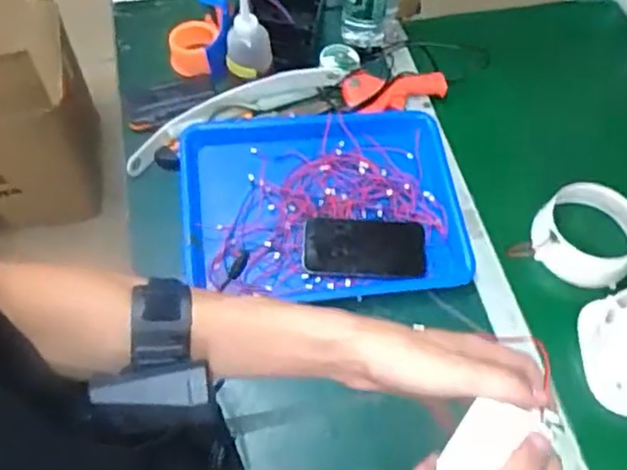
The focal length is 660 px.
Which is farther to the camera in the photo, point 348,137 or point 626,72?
point 626,72

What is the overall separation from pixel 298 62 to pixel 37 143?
67.0 cm

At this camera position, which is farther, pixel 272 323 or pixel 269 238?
pixel 269 238

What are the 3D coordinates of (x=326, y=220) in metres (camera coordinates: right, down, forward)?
(0.015, -0.018, 0.791)

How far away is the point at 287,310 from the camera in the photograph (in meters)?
0.42

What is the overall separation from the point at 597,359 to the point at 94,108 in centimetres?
156.0

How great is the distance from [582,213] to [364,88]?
0.34 m

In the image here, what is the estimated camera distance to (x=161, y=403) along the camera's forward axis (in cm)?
37.9

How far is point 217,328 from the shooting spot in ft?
1.37

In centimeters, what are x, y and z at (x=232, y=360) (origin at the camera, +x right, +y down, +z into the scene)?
(-5.2, 8.0, 42.7)

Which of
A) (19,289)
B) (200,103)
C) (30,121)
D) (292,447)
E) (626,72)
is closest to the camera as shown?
(19,289)

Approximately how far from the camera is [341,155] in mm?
839

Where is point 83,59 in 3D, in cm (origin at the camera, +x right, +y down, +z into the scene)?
(-61.8, -47.3, 176.7)

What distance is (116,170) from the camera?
1980 mm

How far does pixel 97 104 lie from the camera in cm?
186.4

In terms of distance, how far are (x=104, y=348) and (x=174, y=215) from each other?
19.52 inches

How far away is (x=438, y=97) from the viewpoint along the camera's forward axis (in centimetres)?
93.6

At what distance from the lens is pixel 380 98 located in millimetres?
885

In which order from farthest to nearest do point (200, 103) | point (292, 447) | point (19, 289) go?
point (200, 103), point (292, 447), point (19, 289)

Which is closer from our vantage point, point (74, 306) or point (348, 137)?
point (74, 306)

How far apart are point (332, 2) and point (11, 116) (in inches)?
27.46

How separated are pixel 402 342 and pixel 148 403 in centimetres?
15.4

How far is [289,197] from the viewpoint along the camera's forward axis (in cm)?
80.7
